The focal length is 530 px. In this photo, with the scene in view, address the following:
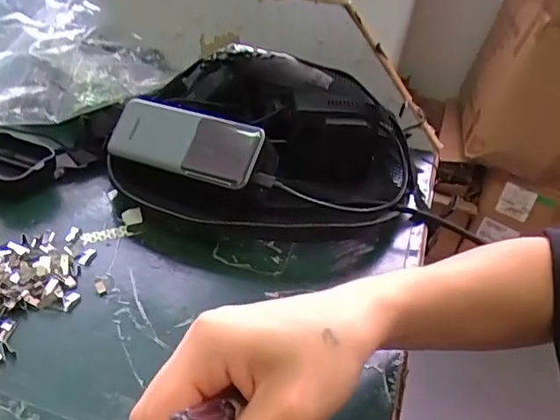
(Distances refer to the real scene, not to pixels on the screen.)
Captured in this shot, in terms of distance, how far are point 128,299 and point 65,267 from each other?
5.6cm

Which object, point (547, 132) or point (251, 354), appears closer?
point (251, 354)

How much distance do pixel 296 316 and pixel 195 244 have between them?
19.7 cm

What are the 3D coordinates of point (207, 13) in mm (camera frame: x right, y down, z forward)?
(-76, -205, 554)

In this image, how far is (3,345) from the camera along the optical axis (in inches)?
12.44

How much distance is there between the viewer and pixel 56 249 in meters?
0.387

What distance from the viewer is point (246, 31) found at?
55.5cm

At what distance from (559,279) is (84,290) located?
0.309m

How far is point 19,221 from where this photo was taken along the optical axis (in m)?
0.424

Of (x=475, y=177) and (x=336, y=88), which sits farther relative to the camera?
(x=475, y=177)

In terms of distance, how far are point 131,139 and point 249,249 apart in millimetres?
134

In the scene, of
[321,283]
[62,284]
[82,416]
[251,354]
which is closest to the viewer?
[251,354]

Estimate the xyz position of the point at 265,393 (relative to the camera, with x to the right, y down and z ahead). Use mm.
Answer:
(-6, 75, 216)

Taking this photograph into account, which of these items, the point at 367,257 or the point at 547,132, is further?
the point at 547,132

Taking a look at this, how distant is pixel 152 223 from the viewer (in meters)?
0.423

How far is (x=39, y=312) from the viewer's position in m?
0.341

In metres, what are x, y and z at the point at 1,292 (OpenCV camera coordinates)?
(-0.179, 0.053, 0.341)

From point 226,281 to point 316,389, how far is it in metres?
0.173

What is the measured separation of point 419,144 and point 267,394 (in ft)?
1.363

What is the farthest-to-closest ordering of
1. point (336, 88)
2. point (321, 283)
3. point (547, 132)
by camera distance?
point (547, 132), point (336, 88), point (321, 283)

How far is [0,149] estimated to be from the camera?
46.3 centimetres

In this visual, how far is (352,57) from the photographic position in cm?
55.1

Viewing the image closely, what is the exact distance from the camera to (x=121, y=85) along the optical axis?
0.527m
